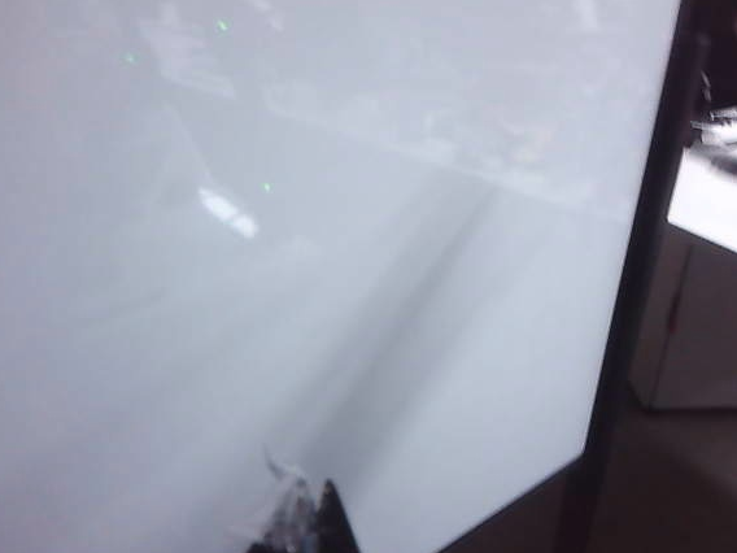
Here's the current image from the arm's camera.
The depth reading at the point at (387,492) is 531 millimeters.
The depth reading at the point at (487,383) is 558 millimeters.
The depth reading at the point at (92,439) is 344 millimeters.
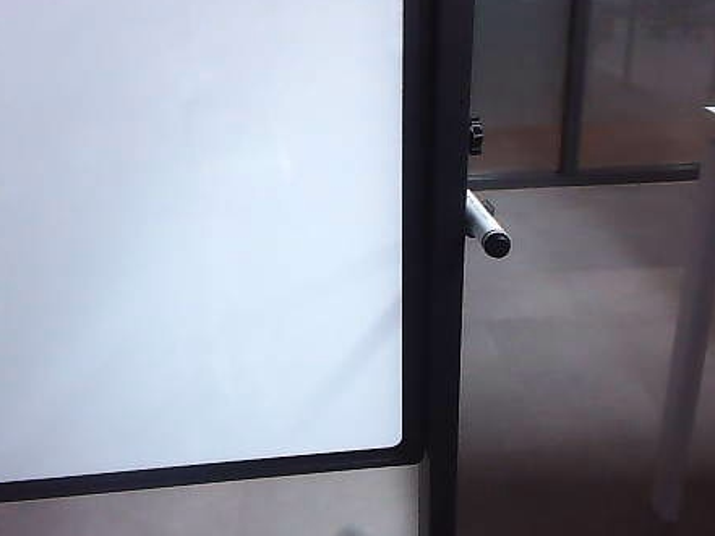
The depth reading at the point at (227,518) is 1448 millimeters.
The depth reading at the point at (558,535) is 1350 millimeters.
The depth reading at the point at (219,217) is 454 millimeters.
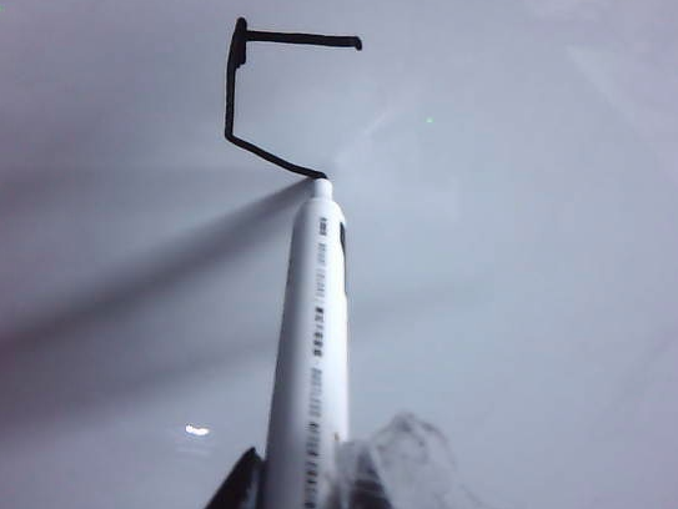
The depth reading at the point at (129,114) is 184 millimeters.
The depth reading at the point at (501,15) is 146 millimeters.
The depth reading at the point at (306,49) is 161 millimeters.
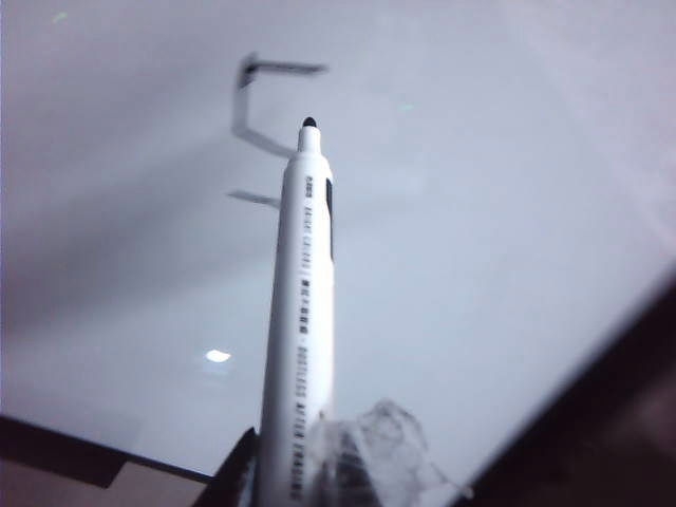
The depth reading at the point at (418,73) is 211 millimeters.
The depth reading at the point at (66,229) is 311 millimeters.
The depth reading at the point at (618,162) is 220 millimeters.
